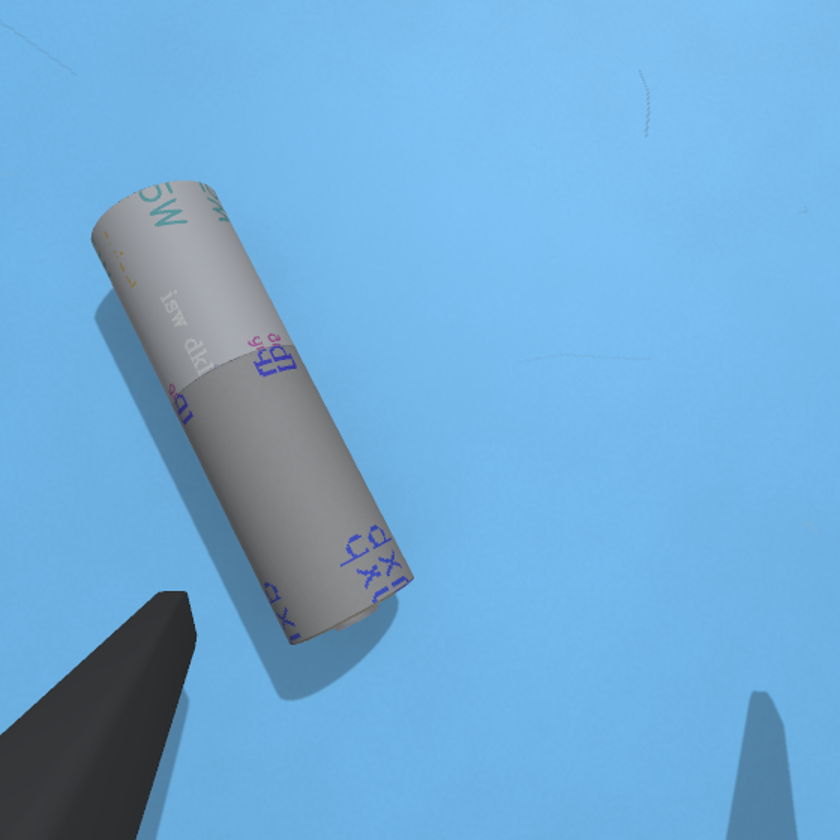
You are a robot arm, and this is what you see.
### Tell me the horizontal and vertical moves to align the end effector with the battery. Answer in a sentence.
It needs 40 millimetres to the left and 21 millimetres up.

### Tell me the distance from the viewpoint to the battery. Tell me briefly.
Around 114 millimetres.

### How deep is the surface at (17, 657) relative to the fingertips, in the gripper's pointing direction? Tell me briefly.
Around 11 millimetres forward.

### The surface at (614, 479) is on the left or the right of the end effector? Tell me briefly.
Should be right.

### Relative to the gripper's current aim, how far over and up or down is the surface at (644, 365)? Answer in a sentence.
Adjust 22 millimetres to the right and 17 millimetres up.

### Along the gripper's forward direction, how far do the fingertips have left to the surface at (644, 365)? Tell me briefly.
43 millimetres from the fingertips.

